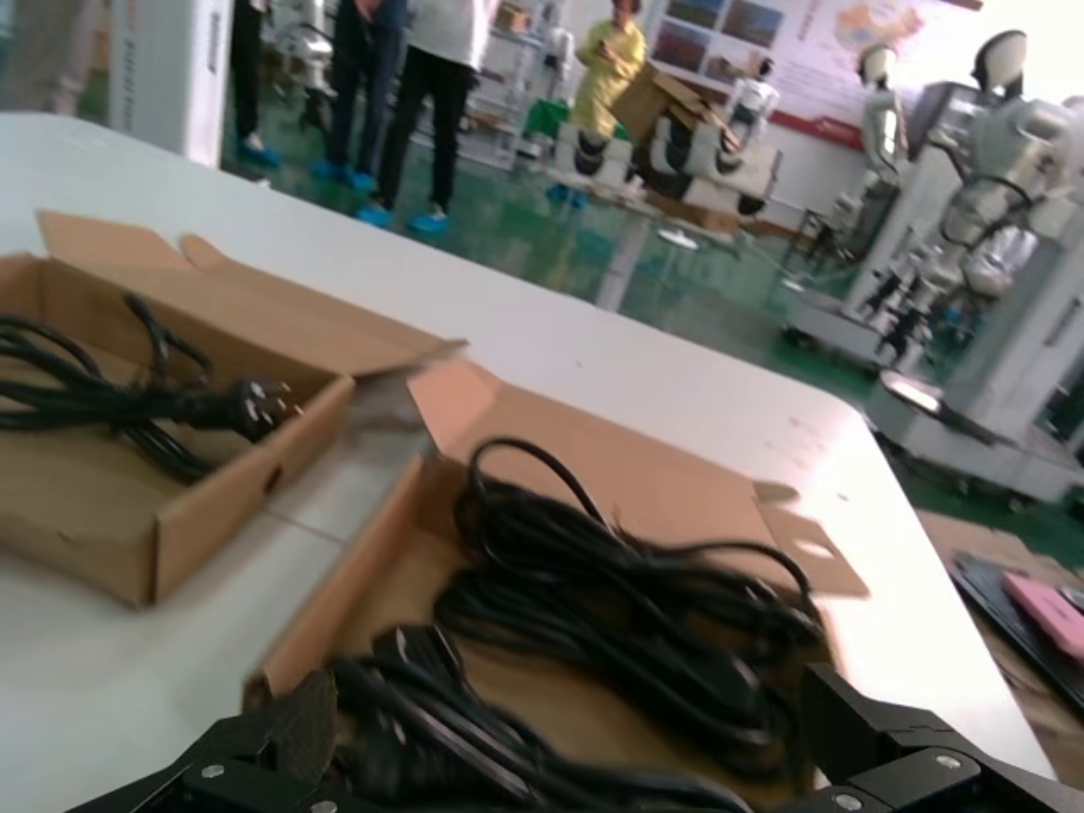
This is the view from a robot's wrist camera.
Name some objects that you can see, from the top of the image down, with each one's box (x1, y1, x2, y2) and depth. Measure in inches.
1. white humanoid robot: [530, 0, 576, 102]; 156.6 in
2. white humanoid robot: [867, 32, 1084, 501]; 81.4 in
3. white humanoid robot: [815, 44, 908, 249]; 124.0 in
4. white humanoid robot: [723, 58, 781, 151]; 164.7 in
5. open brown cardboard box: [611, 63, 738, 149]; 64.4 in
6. open brown cardboard box: [0, 212, 454, 605]; 13.2 in
7. black power cable: [0, 293, 298, 483]; 14.6 in
8. open brown cardboard box: [246, 361, 867, 805]; 14.4 in
9. black power cable: [434, 439, 823, 781]; 13.2 in
10. open brown cardboard box: [918, 512, 1084, 789]; 35.0 in
11. pink box: [1003, 572, 1084, 661]; 40.8 in
12. black power cable: [330, 627, 752, 813]; 8.8 in

